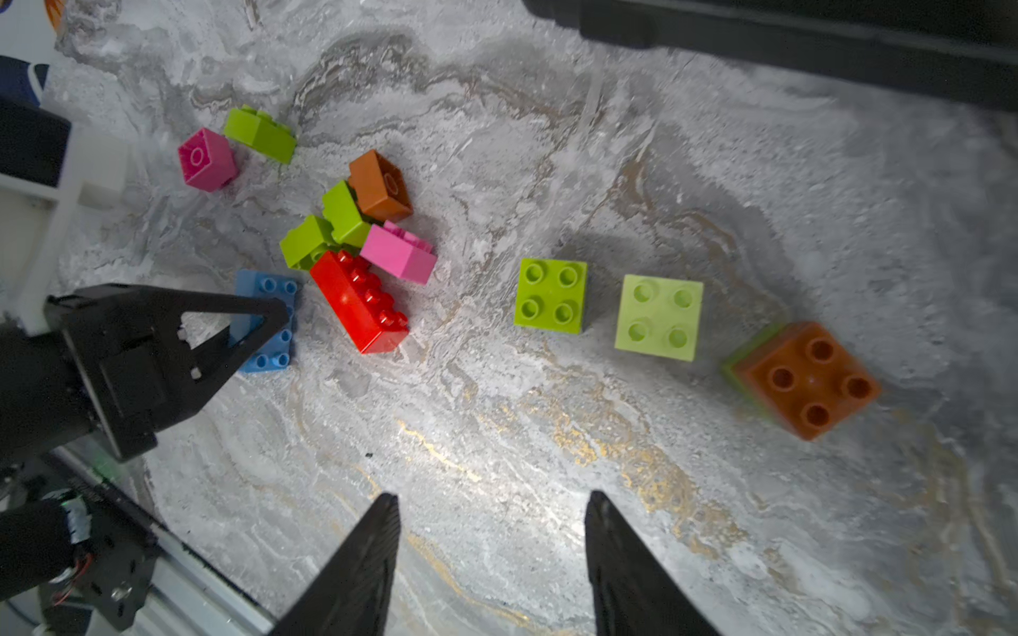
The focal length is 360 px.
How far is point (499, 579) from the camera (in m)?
0.207
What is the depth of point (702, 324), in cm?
18.3
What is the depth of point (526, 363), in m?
0.209
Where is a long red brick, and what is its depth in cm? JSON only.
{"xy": [359, 300], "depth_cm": 20.9}
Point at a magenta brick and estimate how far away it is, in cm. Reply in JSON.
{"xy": [208, 157], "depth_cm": 27.2}
